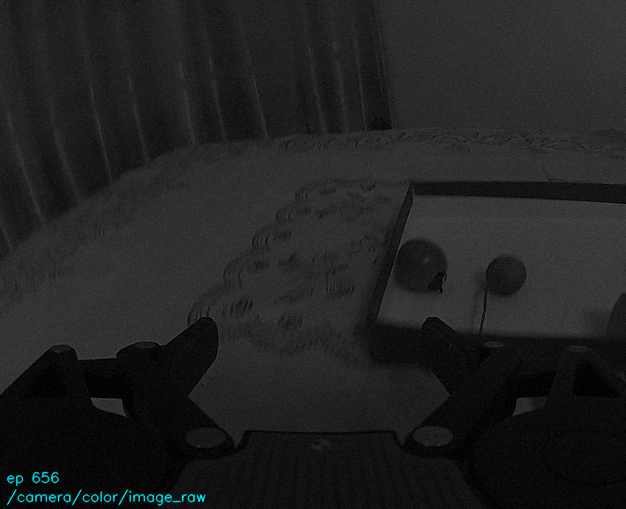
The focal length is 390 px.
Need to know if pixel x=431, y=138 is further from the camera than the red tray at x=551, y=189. Yes
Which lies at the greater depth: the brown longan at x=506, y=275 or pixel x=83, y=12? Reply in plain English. That's pixel x=83, y=12.
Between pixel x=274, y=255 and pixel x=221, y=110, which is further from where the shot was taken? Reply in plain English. Pixel x=221, y=110, I'd say.
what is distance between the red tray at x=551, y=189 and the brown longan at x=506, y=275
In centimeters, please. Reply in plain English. approx 13.3 cm
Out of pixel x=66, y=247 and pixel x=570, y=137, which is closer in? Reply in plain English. Pretty sure it's pixel x=66, y=247.
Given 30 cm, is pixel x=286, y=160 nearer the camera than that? No
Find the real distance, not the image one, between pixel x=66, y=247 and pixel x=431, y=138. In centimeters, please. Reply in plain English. About 54.4 cm, straight-line.
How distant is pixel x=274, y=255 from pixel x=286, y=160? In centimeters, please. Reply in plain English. Around 27.7 cm.
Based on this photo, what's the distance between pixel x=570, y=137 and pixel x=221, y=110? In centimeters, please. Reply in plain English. approx 85.6 cm
